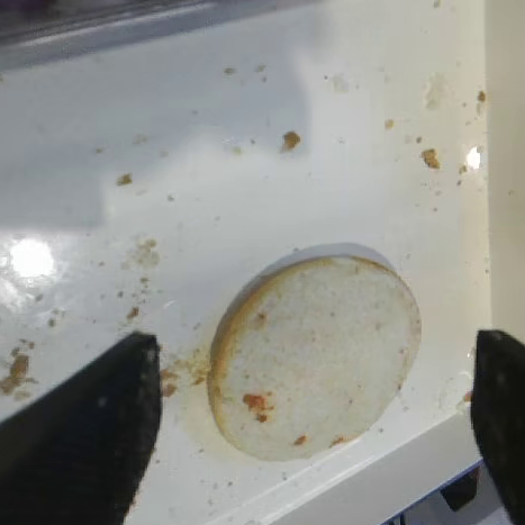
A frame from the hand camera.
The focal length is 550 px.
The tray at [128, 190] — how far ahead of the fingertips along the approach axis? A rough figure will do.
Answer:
7 centimeters forward.
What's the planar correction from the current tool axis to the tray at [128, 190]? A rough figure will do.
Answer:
It's 6 centimeters to the left and 2 centimeters up.
